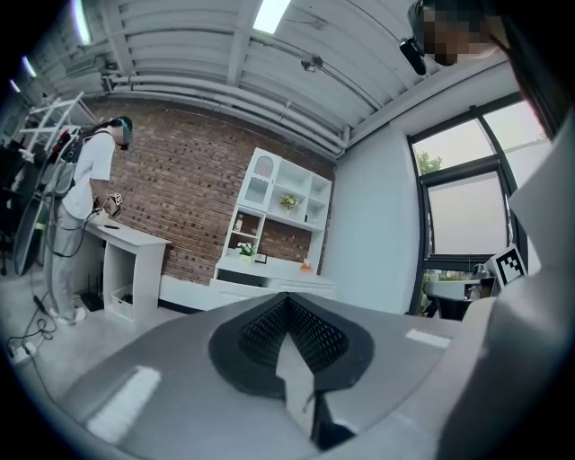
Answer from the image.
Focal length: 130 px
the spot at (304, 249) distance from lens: 1.79 meters.
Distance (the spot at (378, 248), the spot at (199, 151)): 2.27 meters.
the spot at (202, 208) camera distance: 1.34 meters.
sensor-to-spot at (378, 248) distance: 1.20 meters.
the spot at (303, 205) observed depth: 1.52 meters.
